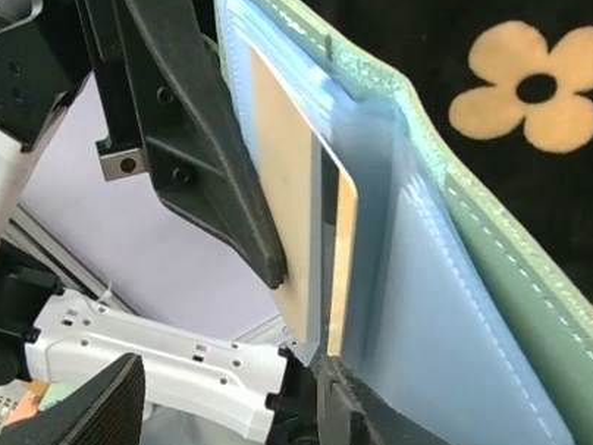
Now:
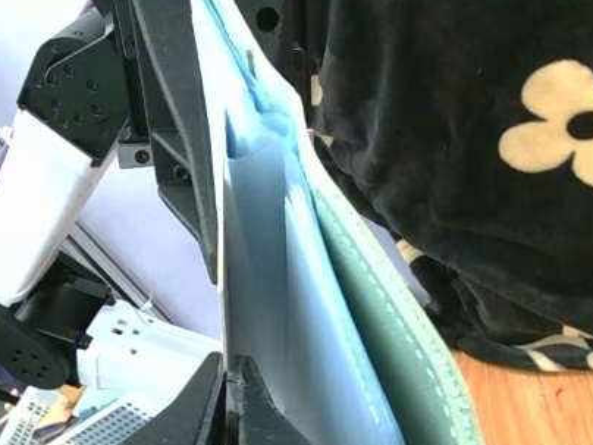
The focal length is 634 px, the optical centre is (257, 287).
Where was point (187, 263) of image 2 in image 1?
[148, 250]
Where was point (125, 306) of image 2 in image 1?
[75, 295]
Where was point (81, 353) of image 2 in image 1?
[29, 346]
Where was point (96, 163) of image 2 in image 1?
[26, 149]
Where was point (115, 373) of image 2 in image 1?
[67, 366]
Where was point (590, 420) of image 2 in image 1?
hidden
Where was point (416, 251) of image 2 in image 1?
hidden
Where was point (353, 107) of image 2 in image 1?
hidden
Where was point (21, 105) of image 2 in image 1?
out of view
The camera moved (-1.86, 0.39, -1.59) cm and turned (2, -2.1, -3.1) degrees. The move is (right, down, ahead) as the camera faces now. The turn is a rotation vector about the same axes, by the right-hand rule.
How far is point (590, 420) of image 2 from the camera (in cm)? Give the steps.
In image 1: hidden, so can't triangulate
Depth: about 51.2 cm
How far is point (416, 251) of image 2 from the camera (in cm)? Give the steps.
In image 1: hidden, so can't triangulate
Depth: about 64.0 cm
